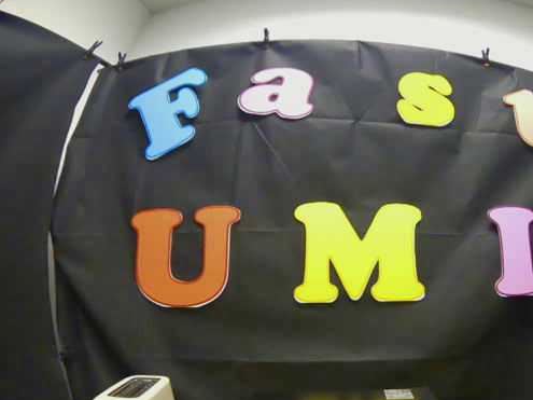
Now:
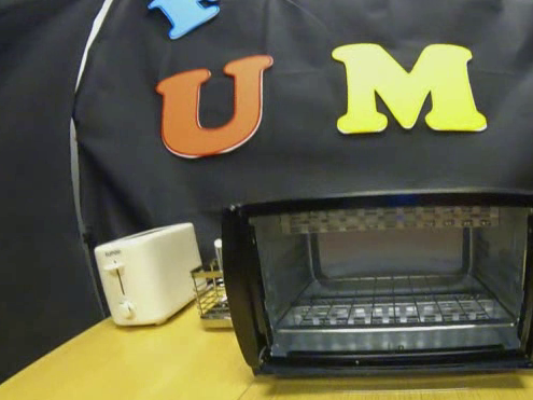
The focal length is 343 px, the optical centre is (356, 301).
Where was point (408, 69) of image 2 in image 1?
[361, 234]
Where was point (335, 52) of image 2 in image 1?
[297, 210]
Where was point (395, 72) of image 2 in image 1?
[349, 238]
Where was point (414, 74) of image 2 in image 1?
[365, 241]
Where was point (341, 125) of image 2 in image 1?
[298, 295]
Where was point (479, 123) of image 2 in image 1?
[418, 293]
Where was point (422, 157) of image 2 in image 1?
[365, 326]
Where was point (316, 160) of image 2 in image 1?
[274, 322]
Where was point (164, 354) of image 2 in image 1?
out of view
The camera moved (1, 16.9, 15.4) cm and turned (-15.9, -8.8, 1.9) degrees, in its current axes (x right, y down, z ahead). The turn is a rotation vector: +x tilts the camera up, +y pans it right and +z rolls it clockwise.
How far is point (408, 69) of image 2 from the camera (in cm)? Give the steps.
In image 1: (361, 234)
Lens distortion: too large to triangulate
Depth ≈ 57.6 cm
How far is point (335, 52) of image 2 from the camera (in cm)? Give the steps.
In image 1: (297, 210)
Lens distortion: too large to triangulate
Depth ≈ 57.0 cm
